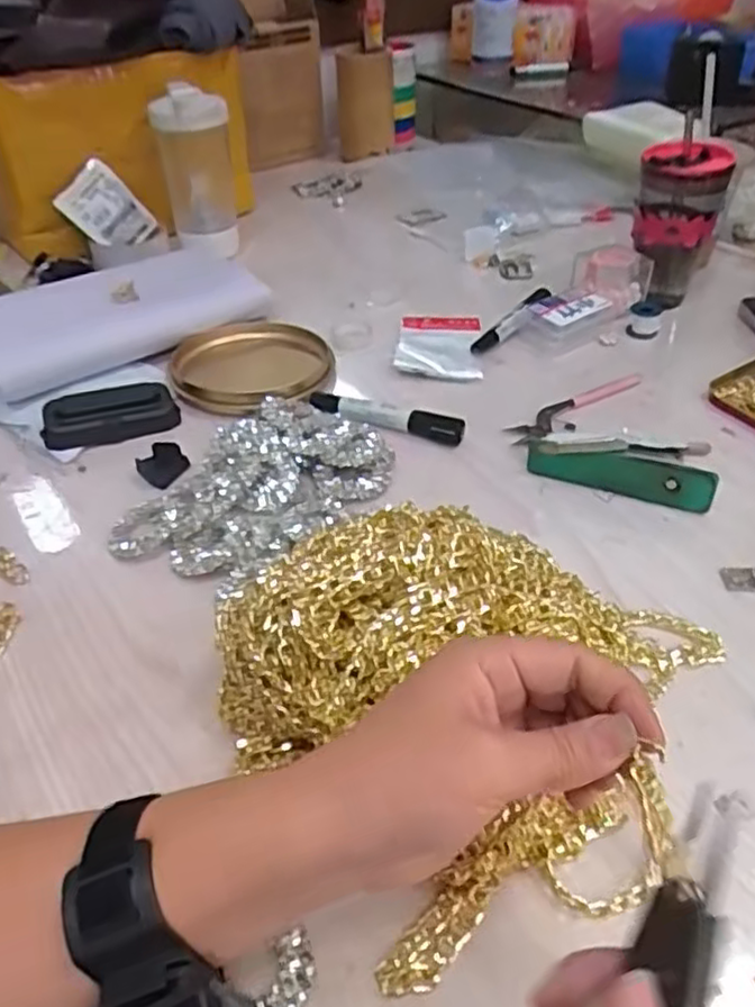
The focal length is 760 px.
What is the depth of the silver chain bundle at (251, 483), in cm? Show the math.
Edges: (121, 560), (348, 421)
Physical span across the view ≈ 19.7 cm
Span in the image = sqrt((348 - 121)^2 + (560 - 421)^2) = 266 px
Distance from the camera = focal length * physical span / span in the image = 760 * 19.7 / 266 = 56.3 cm
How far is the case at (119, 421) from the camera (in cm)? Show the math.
Edges: (40, 433), (180, 411)
Physical span across the view ≈ 11.8 cm
Span in the image = sqrt((180 - 40)^2 + (433 - 411)^2) = 142 px
Distance from the camera = focal length * physical span / span in the image = 760 * 11.8 / 142 = 63.2 cm
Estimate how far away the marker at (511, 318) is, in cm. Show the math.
Edges: (473, 354), (550, 291)
Physical span across the view ≈ 9.9 cm
Span in the image = sqrt((550 - 473)^2 + (354 - 291)^2) = 99 px
Distance from the camera = focal length * physical span / span in the image = 760 * 9.9 / 99 = 76.0 cm
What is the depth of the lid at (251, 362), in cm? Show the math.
Edges: (173, 388), (329, 346)
Physical span across the view ≈ 15.1 cm
Span in the image = sqrt((329 - 173)^2 + (388 - 346)^2) = 162 px
Distance from the camera = focal length * physical span / span in the image = 760 * 15.1 / 162 = 70.8 cm
